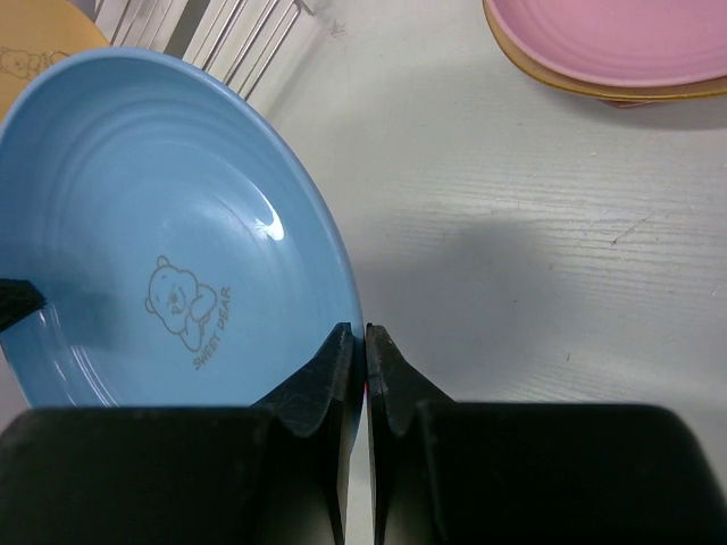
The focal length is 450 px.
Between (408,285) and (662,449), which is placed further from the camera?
(408,285)

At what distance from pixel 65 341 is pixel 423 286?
0.683ft

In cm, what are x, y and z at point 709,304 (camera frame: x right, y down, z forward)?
(16.8, 1.6, 21.2)

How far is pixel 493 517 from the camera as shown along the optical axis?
29mm

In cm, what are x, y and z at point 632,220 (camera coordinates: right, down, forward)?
(14.3, -2.6, 23.3)

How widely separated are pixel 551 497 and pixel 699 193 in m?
0.248

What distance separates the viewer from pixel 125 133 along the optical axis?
170 mm

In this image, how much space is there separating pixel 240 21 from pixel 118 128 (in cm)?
32.6

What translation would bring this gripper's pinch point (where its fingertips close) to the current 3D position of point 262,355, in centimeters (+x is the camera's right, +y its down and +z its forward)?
(-3.8, 1.3, 2.6)

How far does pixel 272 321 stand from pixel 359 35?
27.3 cm

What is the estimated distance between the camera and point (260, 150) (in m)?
0.144

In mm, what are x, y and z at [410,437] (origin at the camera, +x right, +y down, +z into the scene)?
(4, 14, 38)

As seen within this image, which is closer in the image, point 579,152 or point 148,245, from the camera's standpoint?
point 148,245

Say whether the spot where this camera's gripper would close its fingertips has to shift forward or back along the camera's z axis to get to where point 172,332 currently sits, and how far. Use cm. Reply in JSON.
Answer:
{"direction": "forward", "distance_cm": 4.5}

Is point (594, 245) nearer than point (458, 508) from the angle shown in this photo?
No

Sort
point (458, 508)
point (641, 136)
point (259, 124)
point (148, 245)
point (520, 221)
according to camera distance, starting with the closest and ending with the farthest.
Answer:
1. point (458, 508)
2. point (259, 124)
3. point (148, 245)
4. point (641, 136)
5. point (520, 221)

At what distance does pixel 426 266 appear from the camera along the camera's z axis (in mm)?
303

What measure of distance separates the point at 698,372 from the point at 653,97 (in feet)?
0.433

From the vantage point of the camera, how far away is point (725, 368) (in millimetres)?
208

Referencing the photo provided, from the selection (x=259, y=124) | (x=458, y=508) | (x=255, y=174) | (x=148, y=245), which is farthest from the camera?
(x=148, y=245)

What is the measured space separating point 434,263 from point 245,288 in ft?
0.524

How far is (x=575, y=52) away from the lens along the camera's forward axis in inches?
8.88

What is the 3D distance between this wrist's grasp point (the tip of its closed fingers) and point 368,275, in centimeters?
18.4

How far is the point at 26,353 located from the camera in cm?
21.6

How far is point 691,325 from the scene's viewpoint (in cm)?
21.6

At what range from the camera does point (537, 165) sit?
263 mm

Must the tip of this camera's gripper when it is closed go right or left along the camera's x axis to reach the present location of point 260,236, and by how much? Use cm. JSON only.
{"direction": "left", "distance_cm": 3.5}
